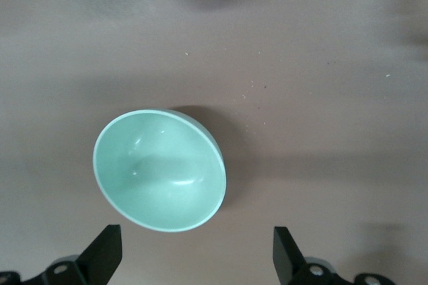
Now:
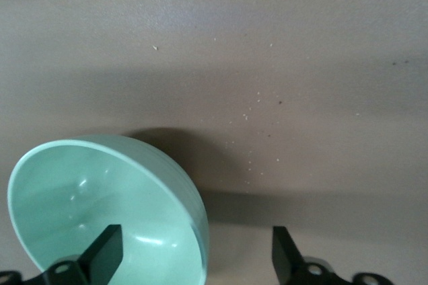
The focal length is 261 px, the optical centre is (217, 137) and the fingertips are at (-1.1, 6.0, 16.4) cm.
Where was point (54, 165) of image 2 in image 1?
[124, 128]
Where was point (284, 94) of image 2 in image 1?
[268, 82]
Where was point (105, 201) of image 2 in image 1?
[151, 154]
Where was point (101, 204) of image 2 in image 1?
[148, 156]
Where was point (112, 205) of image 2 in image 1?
[156, 157]
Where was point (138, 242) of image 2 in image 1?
[174, 183]
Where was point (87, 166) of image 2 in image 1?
[144, 129]
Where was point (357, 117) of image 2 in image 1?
[310, 95]
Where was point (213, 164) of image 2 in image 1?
[223, 128]
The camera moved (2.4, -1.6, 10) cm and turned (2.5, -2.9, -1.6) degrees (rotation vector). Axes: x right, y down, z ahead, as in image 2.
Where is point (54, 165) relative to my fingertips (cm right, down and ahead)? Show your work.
Match in image 1: (124, 128)
Lens distortion: small
Without the rotation = (124, 128) rotated by (-2.5, 2.9, 1.6) degrees = (139, 137)
Parallax in x = 139 - 54 = 85 px
Pixels from centre = 139 - 217 = -78 px
Depth = (focal length * move right - pixels from centre * move ahead) / parallax = (261 * 2.4 - (-78) * 10) / 85 = (626.4 - (-780)) / 85 = 1406.4 / 85 = 16.5 cm
Right of the camera = (x - centre x) * depth / focal length = (54 - 217) * 16.5 / 261 = -10.3 cm
Down from the camera = (y - centre y) * depth / focal length = (165 - 137) * 16.5 / 261 = 1.8 cm
From the fingertips = (right, down, depth) - fingertips = (-10.3, 1.8, 16.5) - (-1.1, 6.0, 16.4) = (-9.2, -4.2, 0.1) cm
Between the fingers? no
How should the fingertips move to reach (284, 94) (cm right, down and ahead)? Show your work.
Match in image 1: (268, 82)
Lens distortion: small
Without the rotation = (268, 82) rotated by (-2.5, 2.9, 1.6) degrees = (283, 95)
Parallax in x = 283 - 284 = -1 px, too small to triangulate
Estimated depth: about 15.5 cm
Right of the camera = (x - centre x) * depth / focal length = (284 - 217) * 15.5 / 261 = 4.0 cm
Down from the camera = (y - centre y) * depth / focal length = (94 - 137) * 15.5 / 261 = -2.6 cm
From the fingertips = (right, down, depth) - fingertips = (4.0, -2.6, 15.5) - (-1.1, 6.0, 16.4) = (5.1, -8.6, -0.9) cm
Between the fingers? no
